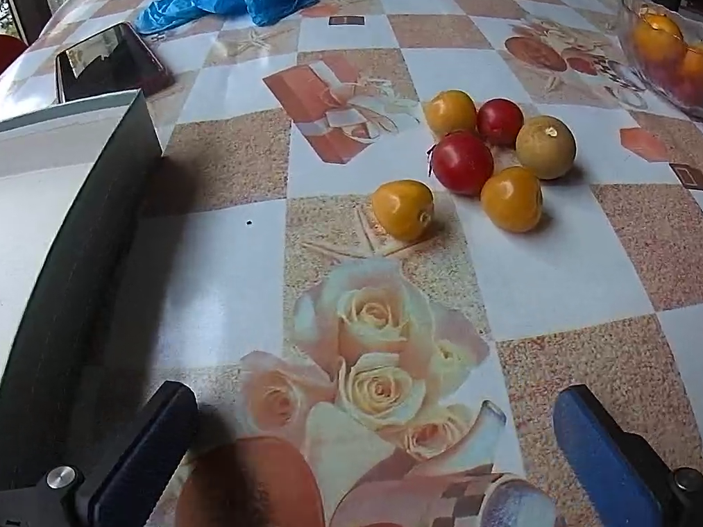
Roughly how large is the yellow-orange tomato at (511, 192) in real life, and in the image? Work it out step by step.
True span ≈ 2.2 cm
Opposite edges: (511, 166), (511, 231)
Span in pixels = 231 − 166 = 65 px
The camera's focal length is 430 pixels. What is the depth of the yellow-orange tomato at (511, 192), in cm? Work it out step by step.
Distance = focal length × true span ÷ span in pixels = 430 × 2.2 ÷ 65 = 14.6 cm
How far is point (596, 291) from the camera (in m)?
0.14
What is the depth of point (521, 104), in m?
0.20
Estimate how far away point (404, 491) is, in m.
0.10
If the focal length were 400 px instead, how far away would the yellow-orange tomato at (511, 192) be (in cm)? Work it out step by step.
Distance = focal length × true span ÷ span in pixels = 400 × 2.2 ÷ 65 = 13.5 cm
